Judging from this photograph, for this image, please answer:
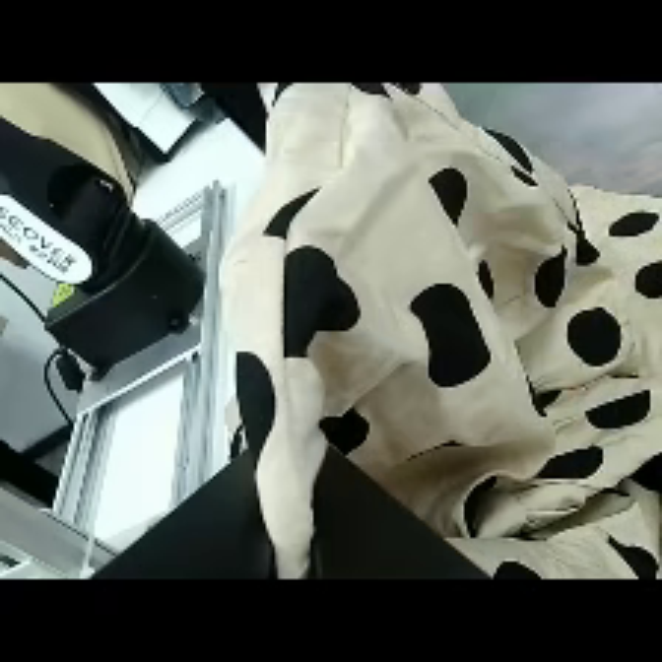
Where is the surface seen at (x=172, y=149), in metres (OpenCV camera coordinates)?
(-0.179, -0.342, 1.065)

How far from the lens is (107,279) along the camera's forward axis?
596 millimetres

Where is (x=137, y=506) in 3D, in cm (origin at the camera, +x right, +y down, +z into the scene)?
(-11.7, 11.0, 53.0)

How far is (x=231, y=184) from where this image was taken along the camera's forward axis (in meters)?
0.824

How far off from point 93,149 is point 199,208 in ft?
0.987

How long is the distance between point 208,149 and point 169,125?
10.7 centimetres

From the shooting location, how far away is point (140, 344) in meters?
0.641

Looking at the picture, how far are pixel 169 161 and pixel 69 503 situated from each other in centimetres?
63.1

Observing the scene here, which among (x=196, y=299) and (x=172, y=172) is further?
(x=172, y=172)

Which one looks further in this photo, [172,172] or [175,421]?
[172,172]

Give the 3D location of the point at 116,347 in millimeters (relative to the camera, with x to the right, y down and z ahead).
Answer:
(-162, -19, 644)

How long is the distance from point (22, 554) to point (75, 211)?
12.19 inches

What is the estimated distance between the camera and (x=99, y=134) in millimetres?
1043

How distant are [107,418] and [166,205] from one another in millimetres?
384

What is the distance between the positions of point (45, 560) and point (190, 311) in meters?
0.293

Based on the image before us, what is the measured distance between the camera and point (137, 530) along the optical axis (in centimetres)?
51.2

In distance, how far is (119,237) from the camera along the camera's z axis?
1.985 ft

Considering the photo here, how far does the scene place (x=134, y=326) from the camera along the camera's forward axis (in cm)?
62.8

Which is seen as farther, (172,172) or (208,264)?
(172,172)

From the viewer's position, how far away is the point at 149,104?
39.71 inches

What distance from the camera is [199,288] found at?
657 mm
